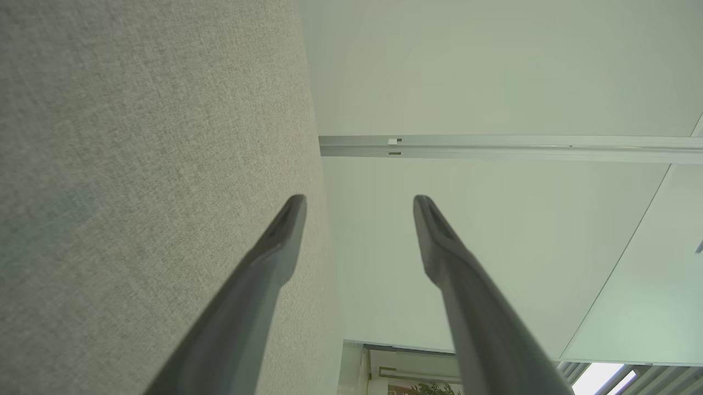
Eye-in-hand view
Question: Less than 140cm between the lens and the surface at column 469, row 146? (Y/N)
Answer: Y

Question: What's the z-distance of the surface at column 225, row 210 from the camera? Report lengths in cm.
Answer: Estimated at 18.3cm.

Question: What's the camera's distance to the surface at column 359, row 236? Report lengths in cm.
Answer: Approximately 92.6cm.

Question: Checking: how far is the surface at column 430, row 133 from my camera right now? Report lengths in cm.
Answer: Maybe 68.8cm.

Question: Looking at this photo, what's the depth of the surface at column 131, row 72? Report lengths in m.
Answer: Somewhere near 0.115m.

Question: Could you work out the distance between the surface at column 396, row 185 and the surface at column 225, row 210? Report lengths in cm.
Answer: About 65.4cm.

